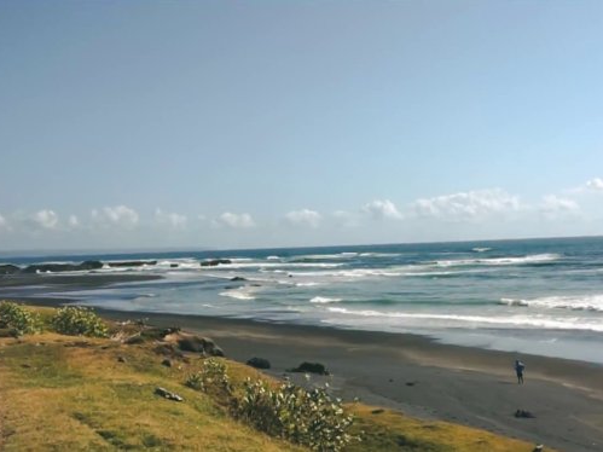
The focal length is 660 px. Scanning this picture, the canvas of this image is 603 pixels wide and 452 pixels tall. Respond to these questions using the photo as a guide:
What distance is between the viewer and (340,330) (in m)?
38.5

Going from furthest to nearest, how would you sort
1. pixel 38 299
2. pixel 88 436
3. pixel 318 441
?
1. pixel 38 299
2. pixel 318 441
3. pixel 88 436

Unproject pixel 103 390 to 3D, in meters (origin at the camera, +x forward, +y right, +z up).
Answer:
(15.37, -4.55, -3.79)

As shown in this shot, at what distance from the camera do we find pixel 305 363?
87.1ft

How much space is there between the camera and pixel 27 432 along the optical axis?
1183 centimetres

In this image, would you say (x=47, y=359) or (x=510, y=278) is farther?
(x=510, y=278)

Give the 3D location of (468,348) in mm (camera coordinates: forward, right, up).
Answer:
(31234, 7905, -5815)

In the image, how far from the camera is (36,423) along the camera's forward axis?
12.4 metres

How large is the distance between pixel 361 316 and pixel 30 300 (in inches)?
1294

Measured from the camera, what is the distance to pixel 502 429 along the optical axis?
1788 cm

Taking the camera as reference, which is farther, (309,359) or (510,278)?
(510,278)

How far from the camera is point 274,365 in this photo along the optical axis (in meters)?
27.6

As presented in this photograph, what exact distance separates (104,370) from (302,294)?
47.0 m

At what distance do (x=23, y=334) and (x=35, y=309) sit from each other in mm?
5875

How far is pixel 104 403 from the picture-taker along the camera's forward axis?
14256mm

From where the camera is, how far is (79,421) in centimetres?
1277

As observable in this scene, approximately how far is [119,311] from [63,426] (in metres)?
39.8

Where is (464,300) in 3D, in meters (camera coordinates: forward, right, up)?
(53.06, 13.14, -5.99)

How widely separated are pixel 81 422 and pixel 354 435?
5.96 metres

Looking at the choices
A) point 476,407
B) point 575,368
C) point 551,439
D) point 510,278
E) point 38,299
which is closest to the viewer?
point 551,439

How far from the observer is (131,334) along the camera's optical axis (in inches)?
1030

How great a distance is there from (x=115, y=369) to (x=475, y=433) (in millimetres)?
9695
